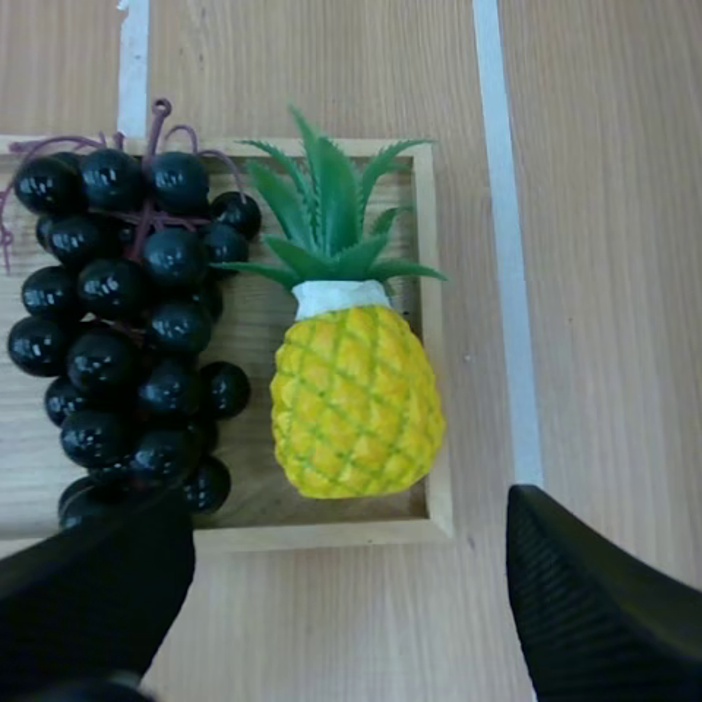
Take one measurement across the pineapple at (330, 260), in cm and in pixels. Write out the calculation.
Real span ≈ 12.1 cm
Edges: (309, 126), (369, 495)
Apparent span = sqrt((369 - 309)^2 + (495 - 126)^2) = 374 px
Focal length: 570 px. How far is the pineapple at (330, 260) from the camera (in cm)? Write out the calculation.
Depth = focal length * real span / apparent span = 570 * 12.1 / 374 = 18.4 cm
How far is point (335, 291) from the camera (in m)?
0.186
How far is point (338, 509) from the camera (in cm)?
22.0
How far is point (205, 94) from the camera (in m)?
0.253
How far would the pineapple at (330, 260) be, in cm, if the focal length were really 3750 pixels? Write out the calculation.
Depth = focal length * real span / apparent span = 3750 * 12.1 / 374 = 121.3 cm
